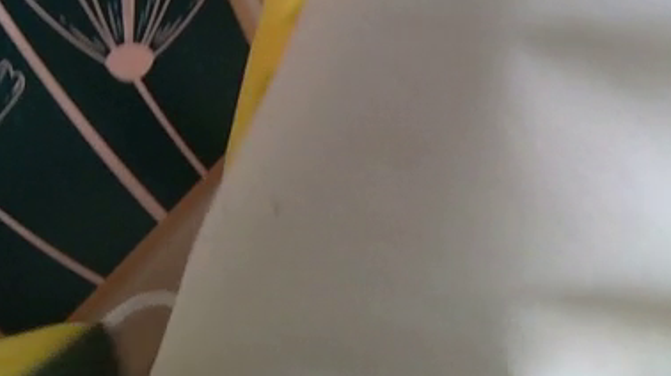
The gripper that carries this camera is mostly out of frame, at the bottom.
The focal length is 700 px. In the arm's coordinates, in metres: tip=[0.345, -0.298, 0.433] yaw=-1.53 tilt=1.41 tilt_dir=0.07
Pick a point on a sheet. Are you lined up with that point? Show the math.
Sheet: at (565, 117)
Going straight down, the gripper lands at: (429, 358)
Error right in the picture ≈ 0.022 m
Error up in the picture ≈ -0.001 m
Picture right, in the arm's axes = (cos(yaw), sin(yaw)) = (cos(-1.53), sin(-1.53)) = (0.041, -0.999)
Picture up, in the arm's axes = (-sin(yaw), cos(yaw)) = (0.999, 0.041)
Move = error right × picture right + error up × picture up = 0.022 × (0.041, -0.999) + (-0.001) × (0.999, 0.041) = (0.000, -0.022) m
Goal = tip + move = (0.345, -0.298) + (0.000, -0.022) = (0.345, -0.320) m
Distance to move = √(0.000² + (-0.022)²) = 0.022 m
Lined up (within 0.02 m)? 0.022 ≥ 0.02, so no
